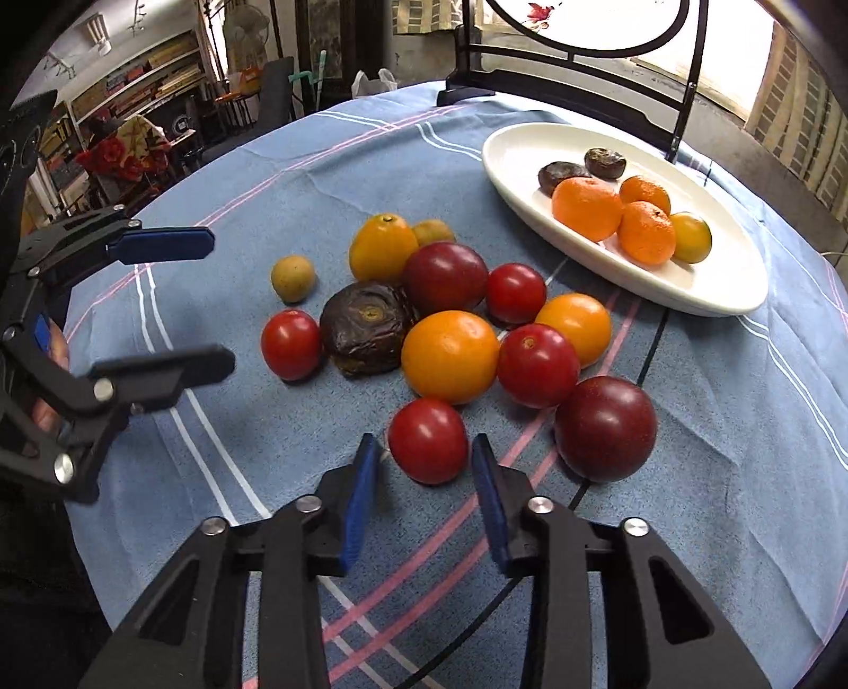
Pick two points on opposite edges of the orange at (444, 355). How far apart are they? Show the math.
Real span ≈ 3.8 cm
Edge pixels: (402, 348), (497, 364)
Apparent span = √((497 - 402)² + (364 - 348)²) = 96 px
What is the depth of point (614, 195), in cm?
15.5
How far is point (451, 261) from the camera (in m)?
0.138
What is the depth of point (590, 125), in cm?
35.2
